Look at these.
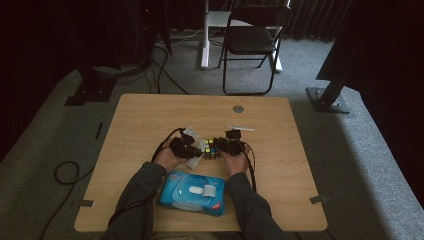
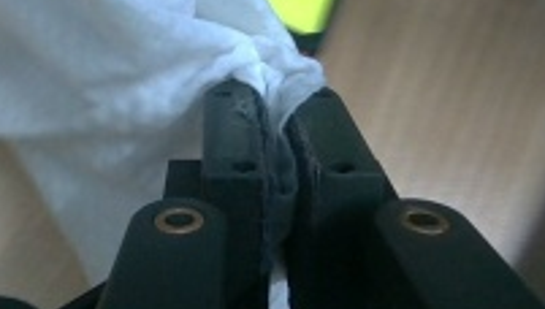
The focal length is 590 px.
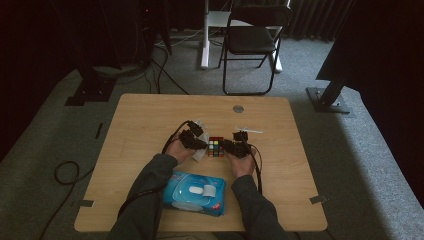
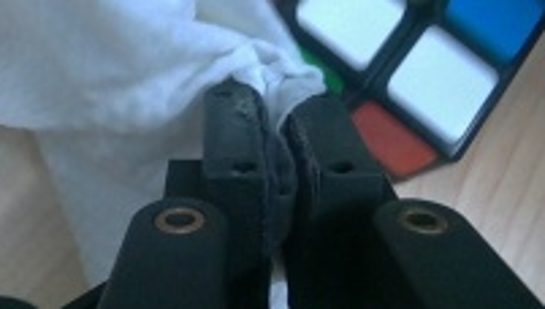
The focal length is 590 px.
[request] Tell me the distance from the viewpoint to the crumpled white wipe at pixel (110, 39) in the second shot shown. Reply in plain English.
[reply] Relative to the camera, the crumpled white wipe at pixel (110, 39) in the second shot shown sits at a depth of 85 mm.
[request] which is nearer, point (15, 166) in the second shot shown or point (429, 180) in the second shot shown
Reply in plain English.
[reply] Between point (429, 180) in the second shot shown and point (15, 166) in the second shot shown, the nearer to the camera turns out to be point (15, 166) in the second shot shown.
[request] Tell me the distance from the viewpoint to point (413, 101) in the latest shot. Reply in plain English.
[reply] Looking through the camera, point (413, 101) in the latest shot is about 96 mm away.
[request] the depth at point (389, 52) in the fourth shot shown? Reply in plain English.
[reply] The estimated depth of point (389, 52) in the fourth shot shown from the camera is 98 mm.
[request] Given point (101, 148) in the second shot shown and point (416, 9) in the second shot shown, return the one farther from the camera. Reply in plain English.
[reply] Of point (101, 148) in the second shot shown and point (416, 9) in the second shot shown, the one farther from the camera is point (416, 9) in the second shot shown.
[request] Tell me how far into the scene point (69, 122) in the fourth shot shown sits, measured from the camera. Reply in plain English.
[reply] The depth of point (69, 122) in the fourth shot shown is 97 mm.
